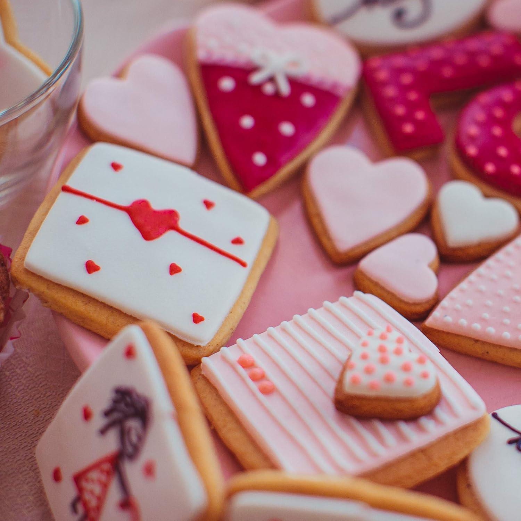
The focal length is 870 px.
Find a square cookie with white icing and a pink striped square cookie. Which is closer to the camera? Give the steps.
Square cookie with white icing: pixel (146, 249), depth ≈ 25.7 cm
Pink striped square cookie: pixel (305, 412), depth ≈ 23.1 cm
Comparison: 23.1 < 25.7
Answer: pink striped square cookie
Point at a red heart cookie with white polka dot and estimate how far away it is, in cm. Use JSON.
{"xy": [266, 92], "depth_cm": 30.6}
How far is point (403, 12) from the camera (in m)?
0.329
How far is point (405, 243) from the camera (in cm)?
27.8
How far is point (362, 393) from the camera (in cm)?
22.5
